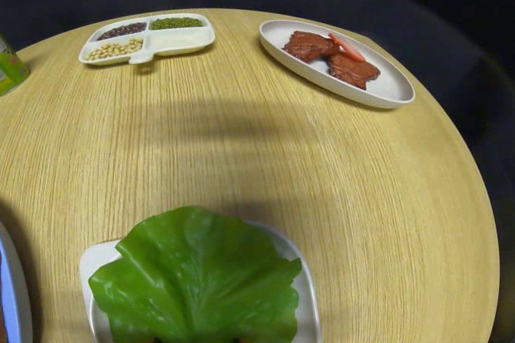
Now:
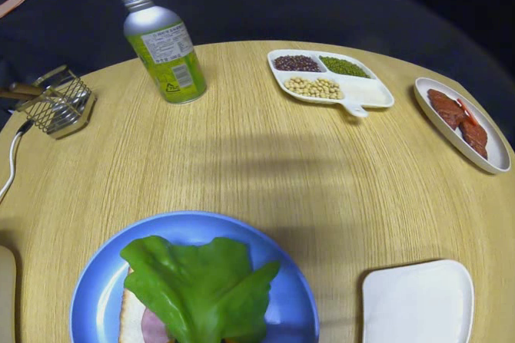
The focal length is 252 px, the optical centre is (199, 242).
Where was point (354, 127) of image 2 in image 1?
[145, 77]
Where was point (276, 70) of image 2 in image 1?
[91, 42]
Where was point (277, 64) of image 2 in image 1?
[101, 36]
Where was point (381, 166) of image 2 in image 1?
[157, 110]
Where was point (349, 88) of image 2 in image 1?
[162, 40]
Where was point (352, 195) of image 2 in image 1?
[103, 150]
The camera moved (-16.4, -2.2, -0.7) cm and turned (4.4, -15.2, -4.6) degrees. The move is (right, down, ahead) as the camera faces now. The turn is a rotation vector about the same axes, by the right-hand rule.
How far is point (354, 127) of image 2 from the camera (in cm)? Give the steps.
Same point in image 1: (145, 77)
Lens distortion: too large to triangulate
Estimated depth ≈ 21.9 cm
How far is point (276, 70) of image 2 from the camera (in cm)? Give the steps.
Same point in image 1: (91, 42)
Lens distortion: too large to triangulate
Estimated depth ≈ 25.5 cm
